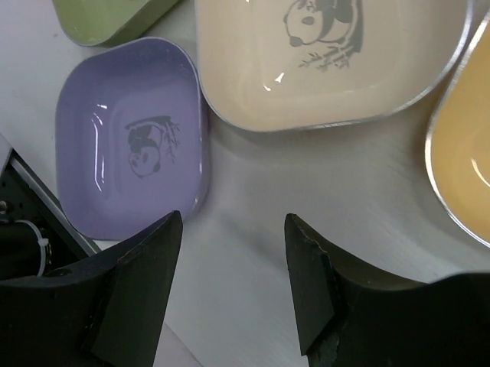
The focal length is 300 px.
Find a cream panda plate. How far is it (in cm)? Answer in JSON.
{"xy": [321, 61], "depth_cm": 19.1}
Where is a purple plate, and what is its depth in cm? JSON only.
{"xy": [130, 145], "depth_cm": 26.0}
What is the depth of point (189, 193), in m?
0.23
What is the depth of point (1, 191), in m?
0.34
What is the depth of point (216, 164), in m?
0.22
